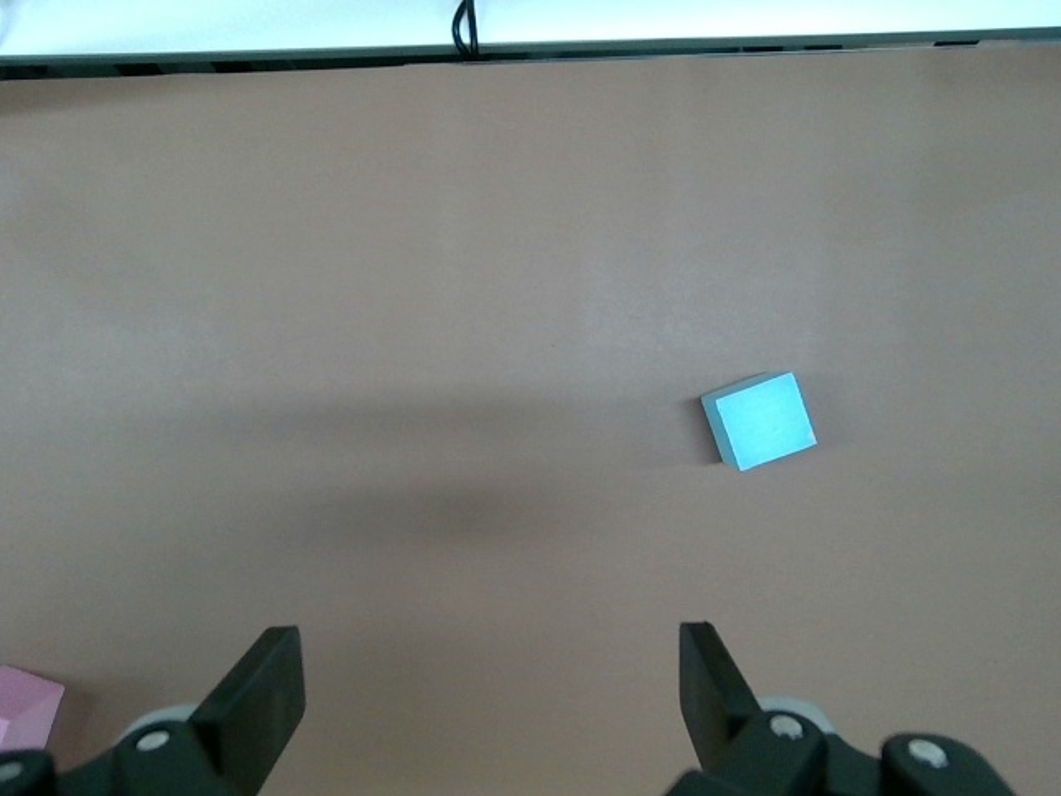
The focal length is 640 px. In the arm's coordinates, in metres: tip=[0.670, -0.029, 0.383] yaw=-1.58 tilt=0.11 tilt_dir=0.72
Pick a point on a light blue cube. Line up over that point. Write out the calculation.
Light blue cube: pixel (756, 415)
Going straight down, the gripper lands at: (550, 454)
Gap right in the image ≈ 0.159 m
Gap up in the image ≈ 0.036 m
Image right, in the arm's axes = (cos(yaw), sin(yaw)) = (cos(-1.58), sin(-1.58)) = (-0.009, -1.000)
Image up, in the arm's axes = (-sin(yaw), cos(yaw)) = (1.000, -0.009)
Move = gap right · image right + gap up · image up = 0.159 · (-0.009, -1.000) + 0.036 · (1.000, -0.009) = (0.035, -0.159) m
Target = tip + move = (0.670, -0.029) + (0.035, -0.159) = (0.705, -0.188) m
Length of the move = √(0.035² + (-0.159)²) = 0.163 m
Already lined up (within 0.02 m)? 0.163 ≥ 0.02, so no
